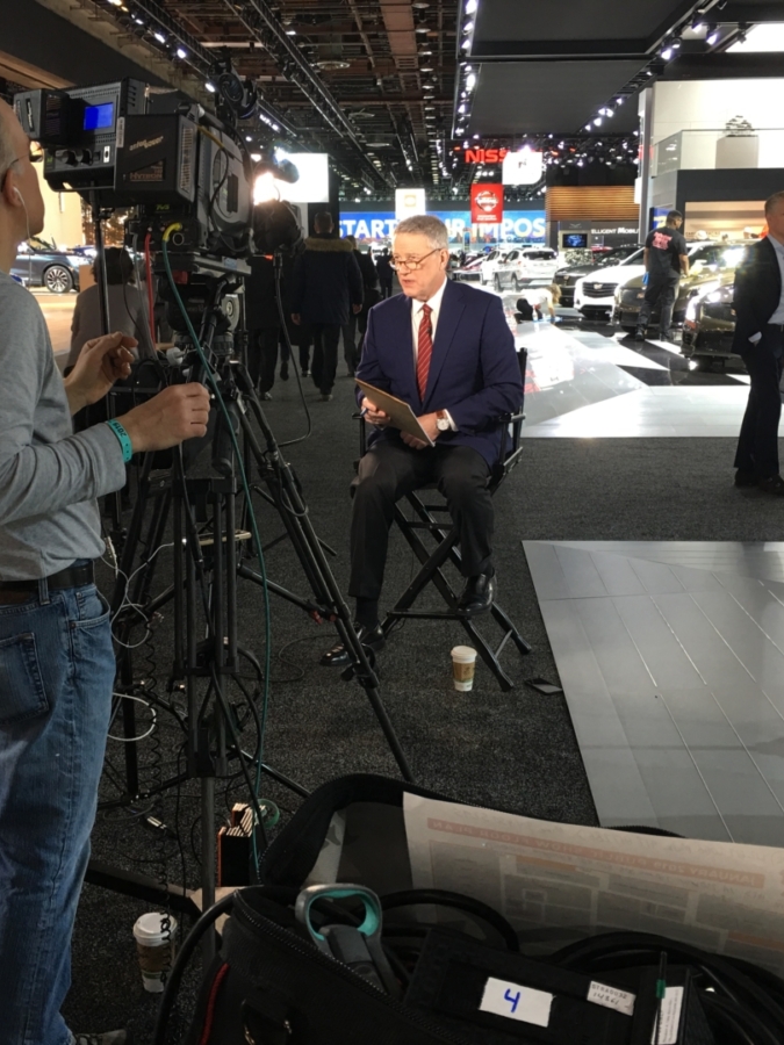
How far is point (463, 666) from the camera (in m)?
3.289
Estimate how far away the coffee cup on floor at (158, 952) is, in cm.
189.8
